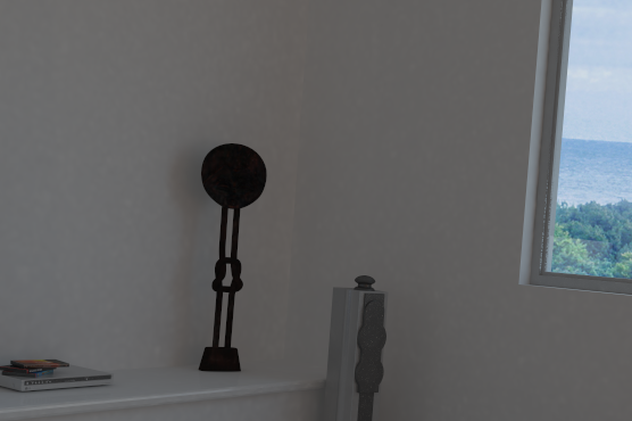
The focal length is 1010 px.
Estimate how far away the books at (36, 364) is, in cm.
418.0
